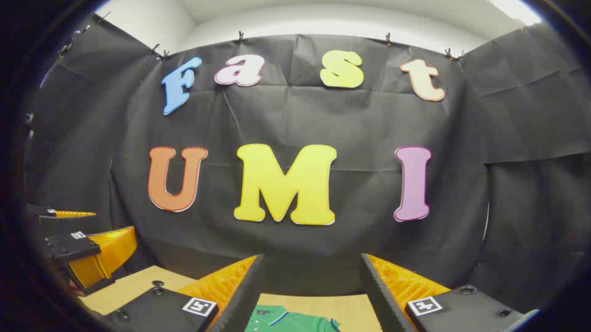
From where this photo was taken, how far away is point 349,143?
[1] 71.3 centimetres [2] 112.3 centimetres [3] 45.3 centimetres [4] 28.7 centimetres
1
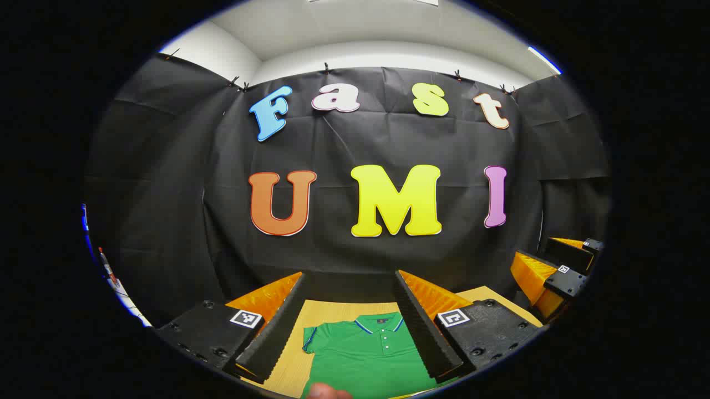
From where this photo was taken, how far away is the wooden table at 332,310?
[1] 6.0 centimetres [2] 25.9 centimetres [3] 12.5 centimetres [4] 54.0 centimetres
4
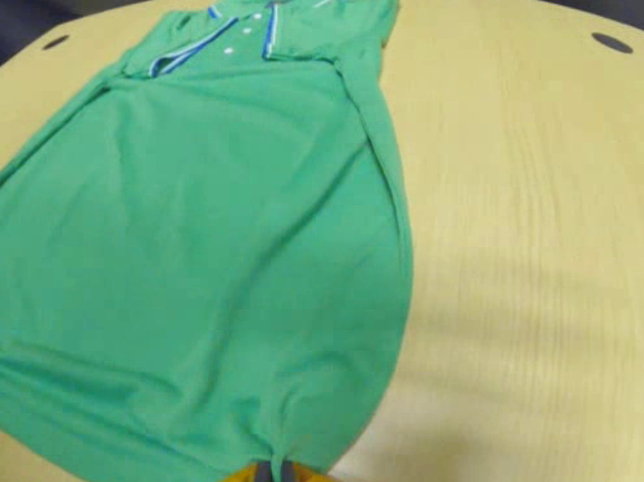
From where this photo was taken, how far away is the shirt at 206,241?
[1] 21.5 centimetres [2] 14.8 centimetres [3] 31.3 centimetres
1
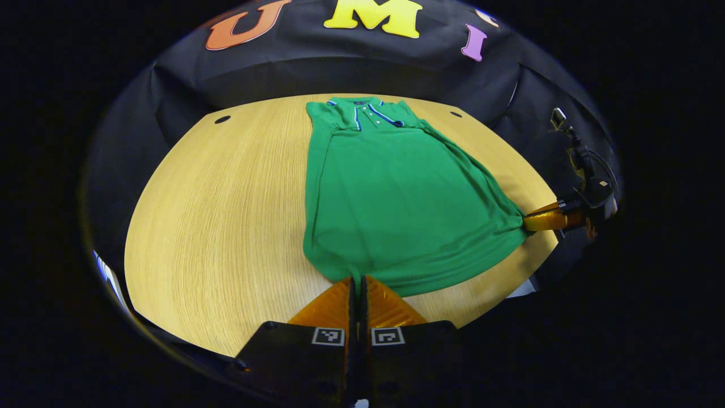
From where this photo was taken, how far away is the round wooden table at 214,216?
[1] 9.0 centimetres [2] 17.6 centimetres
2
